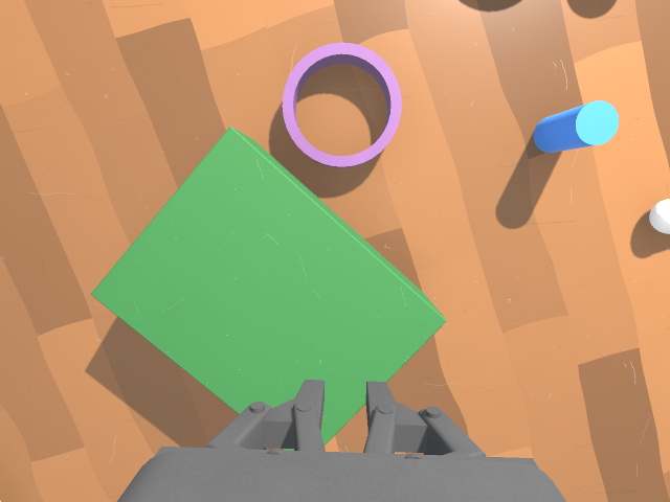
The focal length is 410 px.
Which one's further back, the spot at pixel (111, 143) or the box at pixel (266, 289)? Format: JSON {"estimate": "spot at pixel (111, 143)"}
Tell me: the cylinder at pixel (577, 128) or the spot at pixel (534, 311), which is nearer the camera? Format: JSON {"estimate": "cylinder at pixel (577, 128)"}
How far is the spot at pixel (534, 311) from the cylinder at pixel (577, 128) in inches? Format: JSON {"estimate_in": 6.4}
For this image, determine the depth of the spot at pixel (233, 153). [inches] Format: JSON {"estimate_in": 10.5}
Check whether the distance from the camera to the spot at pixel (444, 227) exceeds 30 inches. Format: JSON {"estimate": false}
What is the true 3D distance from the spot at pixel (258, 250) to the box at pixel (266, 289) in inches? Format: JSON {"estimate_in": 1.1}
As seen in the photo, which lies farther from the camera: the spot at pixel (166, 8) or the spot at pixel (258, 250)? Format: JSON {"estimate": "spot at pixel (166, 8)"}
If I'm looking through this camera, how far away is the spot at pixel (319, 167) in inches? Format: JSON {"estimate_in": 13.6}
